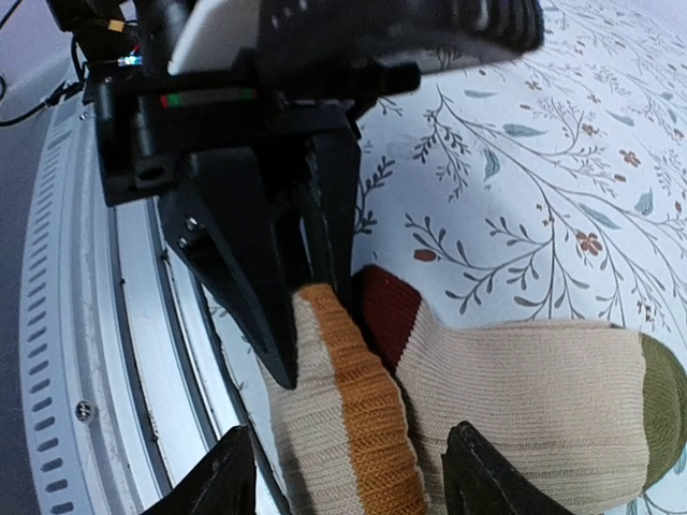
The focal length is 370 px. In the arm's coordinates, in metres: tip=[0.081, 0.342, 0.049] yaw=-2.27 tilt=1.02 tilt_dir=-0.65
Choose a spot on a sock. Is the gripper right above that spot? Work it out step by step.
Sock: pixel (339, 428)
Spot straight below the gripper: (350, 441)
Error right in the picture ≈ -0.003 m
Error up in the picture ≈ 0.004 m
Picture right, in the arm's axes = (cos(yaw), sin(yaw)) = (cos(-2.27), sin(-2.27)) = (-0.644, -0.765)
Picture up, in the arm's axes = (-sin(yaw), cos(yaw)) = (0.765, -0.644)
Move = error right × picture right + error up × picture up = -0.003 × (-0.644, -0.765) + 0.004 × (0.765, -0.644) = (0.005, 0.000) m
Goal = tip + move = (0.081, 0.342) + (0.005, 0.000) = (0.086, 0.342) m
Length of the move = √(0.005² + 0.000²) = 0.005 m
Lined up (within 0.02 m)? 0.005 < 0.02, so yes
